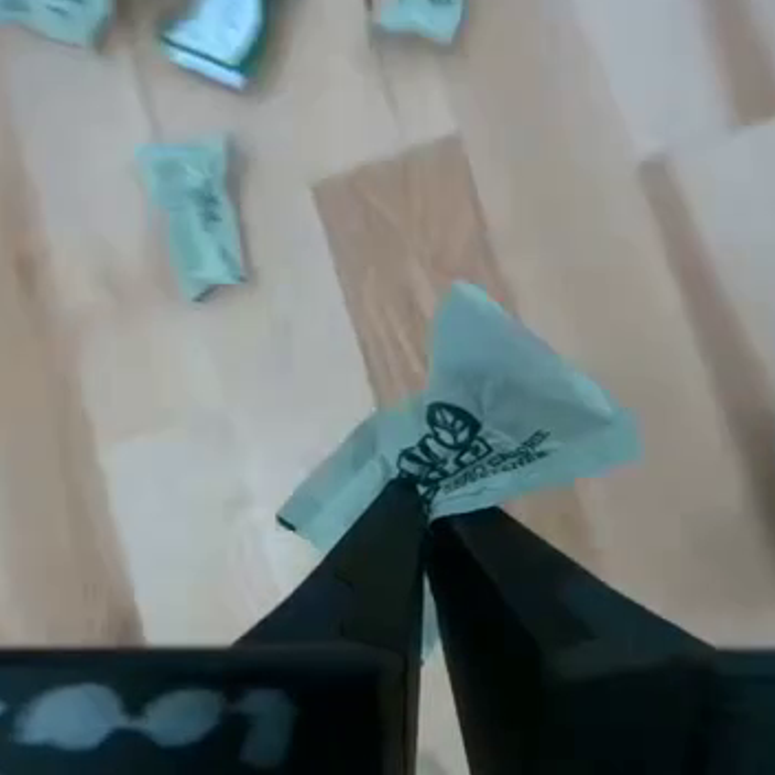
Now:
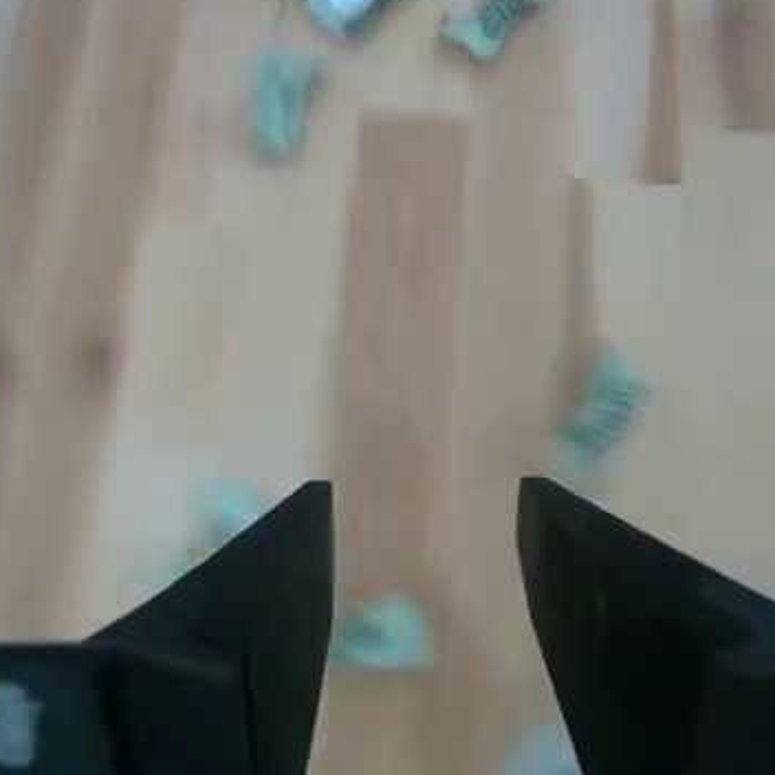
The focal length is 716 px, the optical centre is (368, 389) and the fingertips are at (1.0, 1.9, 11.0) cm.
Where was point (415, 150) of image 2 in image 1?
[405, 204]
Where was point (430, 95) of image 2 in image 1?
[392, 120]
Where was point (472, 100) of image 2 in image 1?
[450, 104]
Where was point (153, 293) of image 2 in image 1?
[138, 526]
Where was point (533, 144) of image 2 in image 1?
[558, 133]
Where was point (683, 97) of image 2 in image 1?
out of view
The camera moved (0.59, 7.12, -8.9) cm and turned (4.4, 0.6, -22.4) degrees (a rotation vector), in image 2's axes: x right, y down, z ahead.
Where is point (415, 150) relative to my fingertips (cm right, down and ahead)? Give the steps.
In image 1: (405, 204)
Lens distortion: small
Corrected for the turn = (405, 204) rotated by (-4.4, -0.6, 22.4) degrees = (453, 286)
Disparity in y = 286 − 150 = 136 px
Pixels from centre = 286 − 389 = -103 px
Depth = (focal length × move down − pixels from centre × move ahead) / disparity = (716 × 7.12 − (-103) × (-8.9)) / 136 = (5097.92 − 916.7) / 136 = 4181.22 / 136 = 30.7 cm
Right of the camera = (x − centre x) × depth / focal length = (415 − 368) × 30.7 / 716 = 2.0 cm
Down from the camera = (y − centre y) × depth / focal length = (150 − 389) × 30.7 / 716 = -10.2 cm
From the fingertips = (right, down, depth) − fingertips = (2.0, -10.2, 30.7) − (1.0, 1.9, 11.0) = (1.0, -12.1, 19.7) cm
Between the fingers? no
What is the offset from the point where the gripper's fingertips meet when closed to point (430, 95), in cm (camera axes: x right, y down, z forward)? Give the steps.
In image 1: (392, 120)
Lens distortion: small
Corrected for the turn = (392, 120) rotated by (-4.4, -0.6, 22.4) degrees = (472, 207)
Disparity in y = 207 − 95 = 112 px
Pixels from centre = 207 − 389 = -182 px
Depth = (focal length × move down − pixels from centre × move ahead) / disparity = (716 × 7.12 − (-182) × (-8.9)) / 112 = (5097.92 − 1619.8) / 112 = 3478.12 / 112 = 31.1 cm
Right of the camera = (x − centre x) × depth / focal length = (430 − 368) × 31.1 / 716 = 2.7 cm
Down from the camera = (y − centre y) × depth / focal length = (95 − 389) × 31.1 / 716 = -12.8 cm
From the fingertips = (right, down, depth) − fingertips = (2.7, -12.8, 31.1) − (1.0, 1.9, 11.0) = (1.7, -14.7, 20.1) cm
Between the fingers? no
